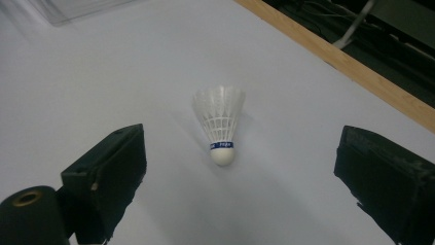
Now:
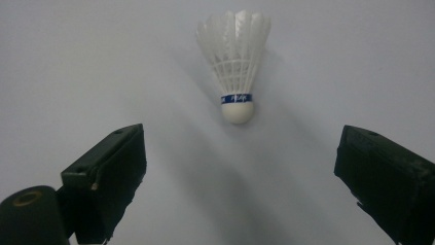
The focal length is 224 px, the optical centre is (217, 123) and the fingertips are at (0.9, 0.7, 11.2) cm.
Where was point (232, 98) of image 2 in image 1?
[220, 144]
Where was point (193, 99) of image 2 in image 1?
[187, 147]
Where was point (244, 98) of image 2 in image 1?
[228, 145]
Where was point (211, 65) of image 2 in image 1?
[203, 121]
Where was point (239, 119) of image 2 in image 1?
[224, 161]
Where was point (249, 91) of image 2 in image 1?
[231, 140]
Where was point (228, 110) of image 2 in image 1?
[216, 154]
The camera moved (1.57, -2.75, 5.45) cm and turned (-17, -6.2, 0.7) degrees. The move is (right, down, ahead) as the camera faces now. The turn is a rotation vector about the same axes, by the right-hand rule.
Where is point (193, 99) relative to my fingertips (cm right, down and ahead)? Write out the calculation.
In image 1: (187, 147)
Lens distortion: small
With the camera's turn undone = (187, 147) rotated by (17, 6.2, -0.7) degrees = (211, 80)
Parallax in y = 80 - 99 = -19 px
Pixels from centre = 80 - 123 = -43 px
Depth = (focal length × move down - pixels from centre × move ahead) / parallax = (224 × (-2.75) - (-43) × 5.45) / (-19) = (-616 - (-234.35)) / (-19) = -381.65 / (-19) = 20.1 cm
Right of the camera = (x - centre x) × depth / focal length = (193 - 217) × 20.1 / 224 = -2.2 cm
Down from the camera = (y - centre y) × depth / focal length = (99 - 123) × 20.1 / 224 = -2.2 cm
Offset = (right, down, depth) - fingertips = (-2.2, -2.2, 20.1) - (0.9, 0.7, 11.2) = (-3.1, -2.9, 8.9) cm
Would closing now pinch that exact spot? no
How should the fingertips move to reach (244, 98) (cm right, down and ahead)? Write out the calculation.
In image 1: (228, 145)
Lens distortion: small
With the camera's turn undone = (228, 145) rotated by (17, 6.2, -0.7) degrees = (253, 77)
Parallax in y = 77 - 98 = -21 px
Pixels from centre = 77 - 123 = -46 px
Depth = (focal length × move down - pixels from centre × move ahead) / parallax = (224 × (-2.75) - (-46) × 5.45) / (-21) = (-616 - (-250.7)) / (-21) = -365.3 / (-21) = 17.4 cm
Right of the camera = (x - centre x) × depth / focal length = (244 - 217) × 17.4 / 224 = 2.1 cm
Down from the camera = (y - centre y) × depth / focal length = (98 - 123) × 17.4 / 224 = -1.9 cm
Offset = (right, down, depth) - fingertips = (2.1, -1.9, 17.4) - (0.9, 0.7, 11.2) = (1.2, -2.6, 6.2) cm
Would closing now pinch that exact spot? no
